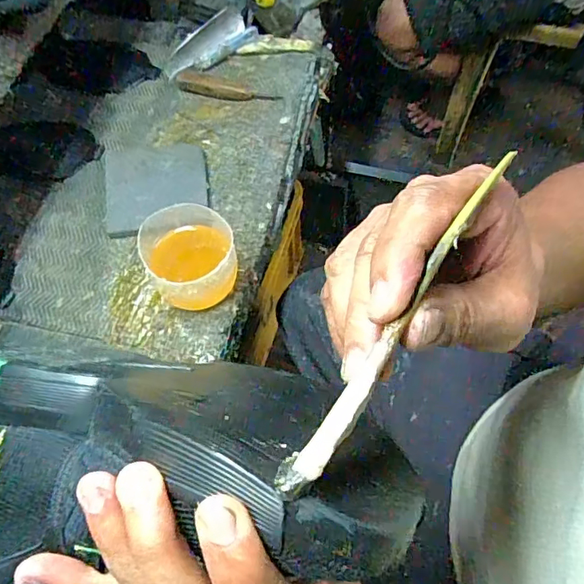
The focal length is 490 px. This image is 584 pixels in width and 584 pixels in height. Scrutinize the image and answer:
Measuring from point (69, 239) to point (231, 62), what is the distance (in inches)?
12.94

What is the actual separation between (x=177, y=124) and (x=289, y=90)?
0.154 m

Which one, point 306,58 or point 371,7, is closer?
point 306,58

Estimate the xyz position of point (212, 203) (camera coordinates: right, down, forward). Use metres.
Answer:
(-0.094, -0.104, 0.577)

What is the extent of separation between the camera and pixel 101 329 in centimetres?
52.6

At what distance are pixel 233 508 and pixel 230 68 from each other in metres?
0.649

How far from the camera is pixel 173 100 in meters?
0.652

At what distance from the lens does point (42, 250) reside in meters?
0.565

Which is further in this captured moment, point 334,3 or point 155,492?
point 334,3

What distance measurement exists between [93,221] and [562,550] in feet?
1.780

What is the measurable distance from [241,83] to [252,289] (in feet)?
0.990

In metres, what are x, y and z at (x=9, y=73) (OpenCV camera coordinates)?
(-0.268, -0.208, 0.464)

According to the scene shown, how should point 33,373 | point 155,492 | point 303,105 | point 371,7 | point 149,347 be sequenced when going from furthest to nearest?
point 371,7
point 303,105
point 149,347
point 33,373
point 155,492

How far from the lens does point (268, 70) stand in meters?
0.669

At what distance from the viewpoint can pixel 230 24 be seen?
680mm

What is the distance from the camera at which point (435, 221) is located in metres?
0.164

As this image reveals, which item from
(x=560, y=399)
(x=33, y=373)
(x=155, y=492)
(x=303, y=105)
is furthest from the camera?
(x=303, y=105)

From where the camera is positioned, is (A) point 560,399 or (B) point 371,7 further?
(B) point 371,7

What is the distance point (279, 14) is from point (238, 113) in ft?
0.607

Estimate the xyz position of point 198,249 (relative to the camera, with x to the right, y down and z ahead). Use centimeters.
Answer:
(-9.7, -4.5, 51.1)

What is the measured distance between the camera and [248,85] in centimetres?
65.9

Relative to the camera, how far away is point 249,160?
607 mm

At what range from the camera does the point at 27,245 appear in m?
0.572
